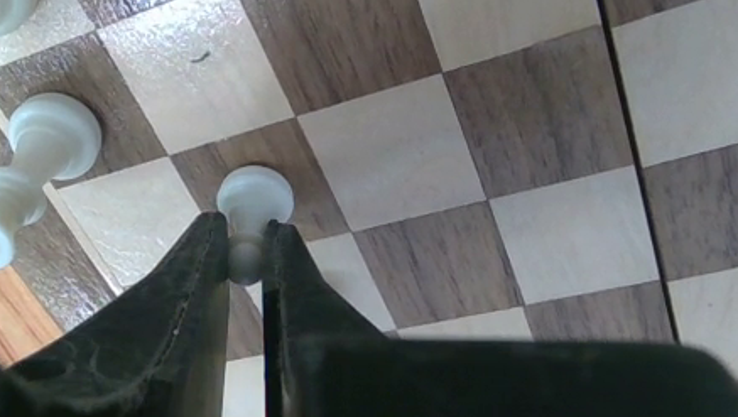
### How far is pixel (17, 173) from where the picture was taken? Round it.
About 0.12 metres

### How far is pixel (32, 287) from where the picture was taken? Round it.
About 0.18 metres

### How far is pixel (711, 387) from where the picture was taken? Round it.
About 0.04 metres

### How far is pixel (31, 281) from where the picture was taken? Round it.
About 0.17 metres

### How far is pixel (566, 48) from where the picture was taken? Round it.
About 0.13 metres

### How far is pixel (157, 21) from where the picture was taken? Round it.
About 0.13 metres

